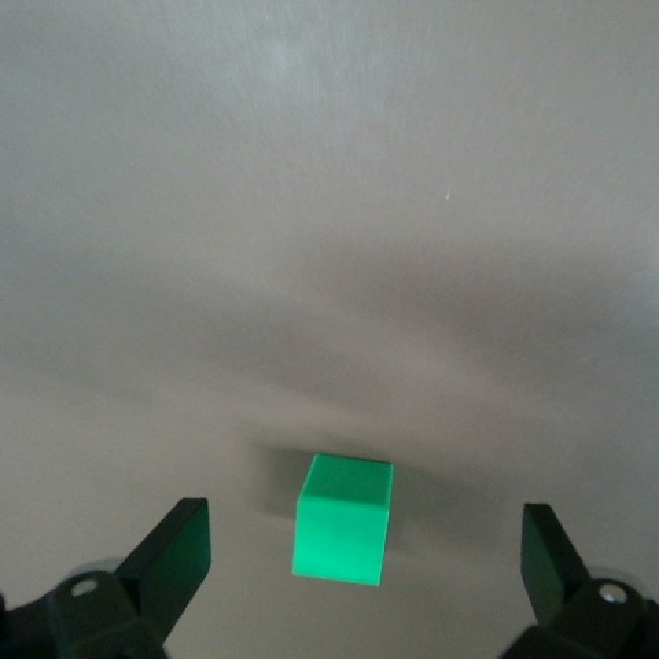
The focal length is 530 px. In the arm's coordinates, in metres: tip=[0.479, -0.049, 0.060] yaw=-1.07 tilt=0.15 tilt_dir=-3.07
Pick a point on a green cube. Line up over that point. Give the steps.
Green cube: pixel (345, 497)
Spot straight below the gripper: (372, 504)
Gap right in the image ≈ -0.009 m
Gap up in the image ≈ 0.002 m
Image right, in the arm's axes = (cos(yaw), sin(yaw)) = (cos(-1.07), sin(-1.07)) = (0.480, -0.877)
Image up, in the arm's axes = (-sin(yaw), cos(yaw)) = (0.877, 0.480)
Move = gap right × image right + gap up × image up = -0.009 × (0.480, -0.877) + 0.002 × (0.877, 0.480) = (-0.003, 0.009) m
Goal = tip + move = (0.479, -0.049) + (-0.003, 0.009) = (0.476, -0.040) m
Distance to move = √((-0.003)² + 0.009²) = 0.009 m
Lined up already (within 0.02 m)? 0.009 < 0.02, so yes
